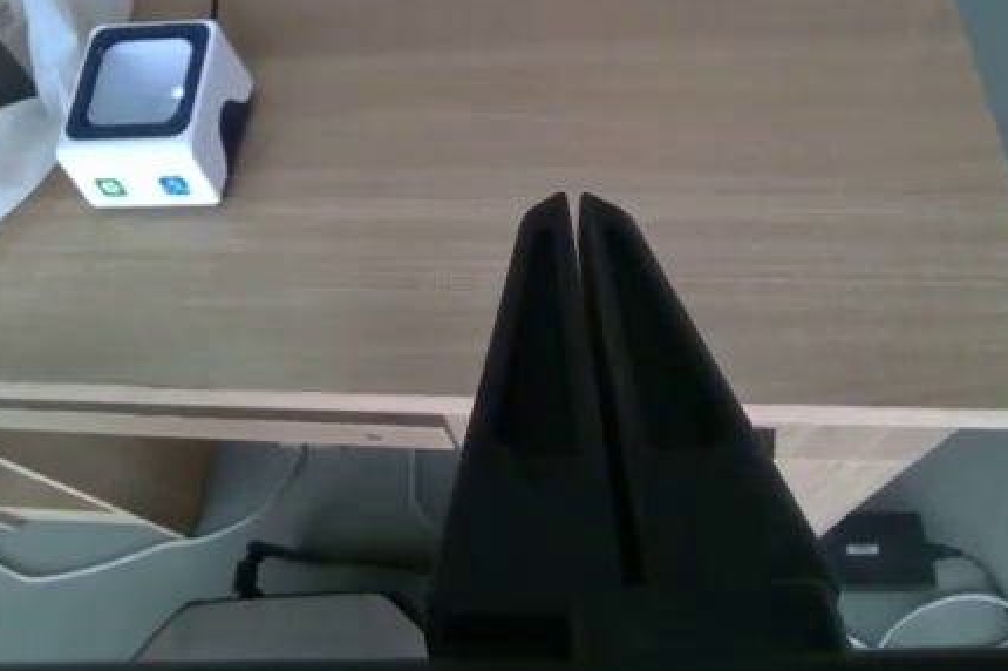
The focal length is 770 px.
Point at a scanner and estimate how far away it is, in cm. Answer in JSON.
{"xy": [151, 118], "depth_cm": 46.9}
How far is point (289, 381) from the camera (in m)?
0.420
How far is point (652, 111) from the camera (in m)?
0.501
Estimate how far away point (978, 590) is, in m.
0.954
